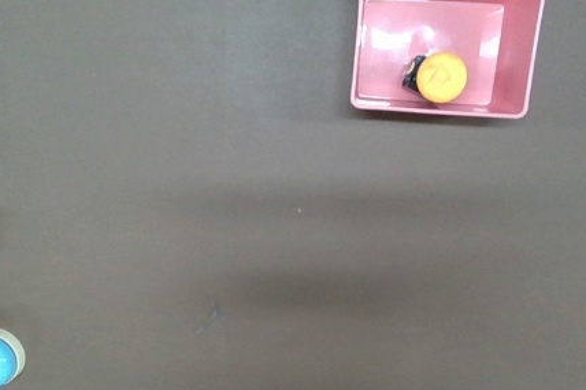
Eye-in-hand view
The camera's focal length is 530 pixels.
the yellow button width estimate	1.5 in
